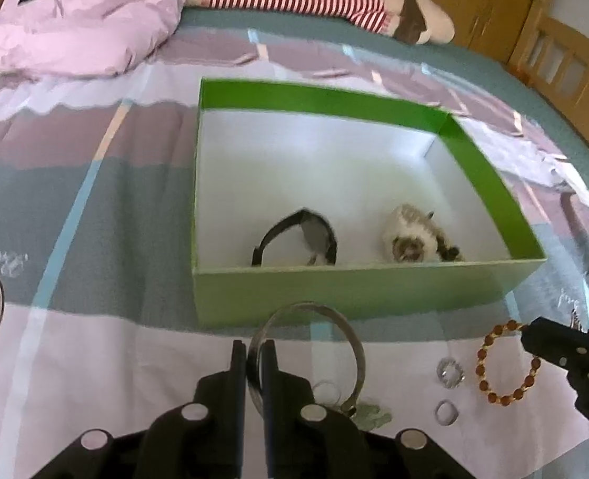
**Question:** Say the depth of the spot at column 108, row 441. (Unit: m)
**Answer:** Roughly 0.056 m.

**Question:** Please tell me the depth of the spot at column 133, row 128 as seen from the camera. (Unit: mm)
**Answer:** Roughly 310 mm.

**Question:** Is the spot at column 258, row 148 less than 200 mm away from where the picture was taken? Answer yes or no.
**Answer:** No.

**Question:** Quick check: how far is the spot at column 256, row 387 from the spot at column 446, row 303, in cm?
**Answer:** Roughly 18.3 cm.

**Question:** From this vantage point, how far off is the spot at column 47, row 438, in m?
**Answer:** Roughly 0.126 m.

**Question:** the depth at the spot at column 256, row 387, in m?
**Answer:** Roughly 0.117 m.

